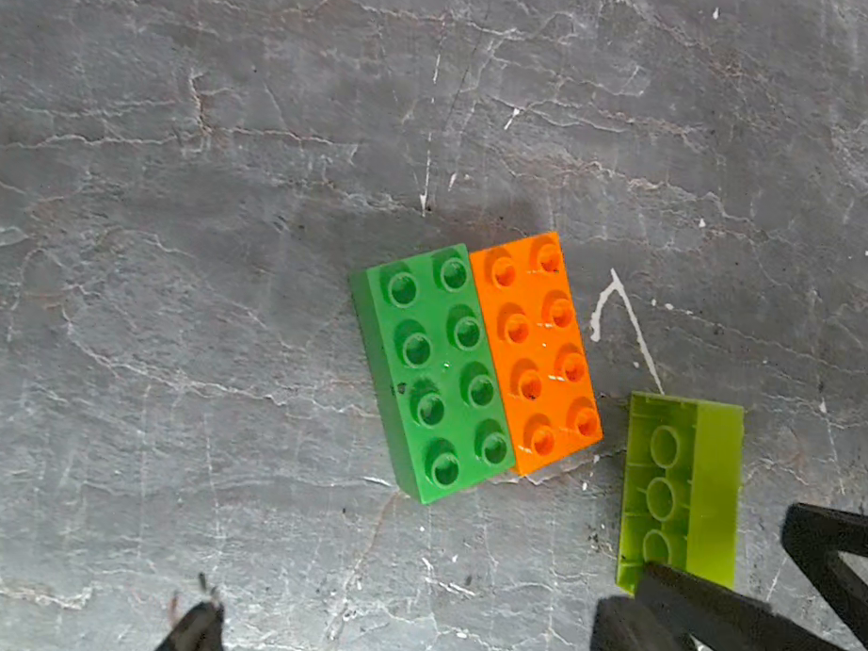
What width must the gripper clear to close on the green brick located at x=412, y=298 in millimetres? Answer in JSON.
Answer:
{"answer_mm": 34}
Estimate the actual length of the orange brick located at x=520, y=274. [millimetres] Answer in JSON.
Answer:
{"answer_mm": 63}
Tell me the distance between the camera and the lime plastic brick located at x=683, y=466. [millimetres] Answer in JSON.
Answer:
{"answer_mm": 202}
